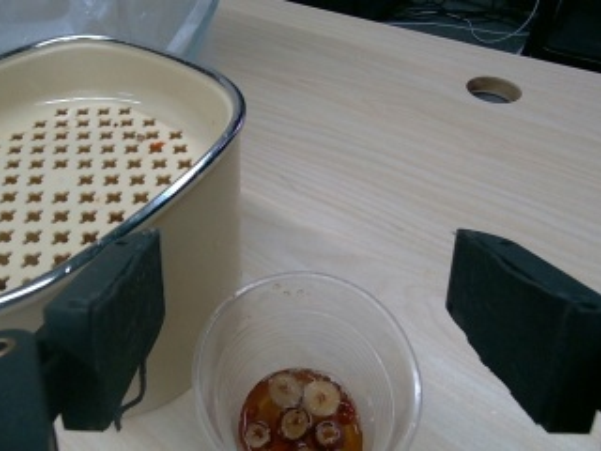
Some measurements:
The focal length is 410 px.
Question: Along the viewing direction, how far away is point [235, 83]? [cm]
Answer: Close to 41.5 cm.

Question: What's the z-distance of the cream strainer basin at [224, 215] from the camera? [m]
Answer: Depth: 0.161 m.

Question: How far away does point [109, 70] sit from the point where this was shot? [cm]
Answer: 20.1 cm.

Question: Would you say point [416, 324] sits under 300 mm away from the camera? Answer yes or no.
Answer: Yes.

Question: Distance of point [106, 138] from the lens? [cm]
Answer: Approximately 19.0 cm.

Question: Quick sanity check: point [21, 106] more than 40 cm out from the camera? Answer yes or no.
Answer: No.

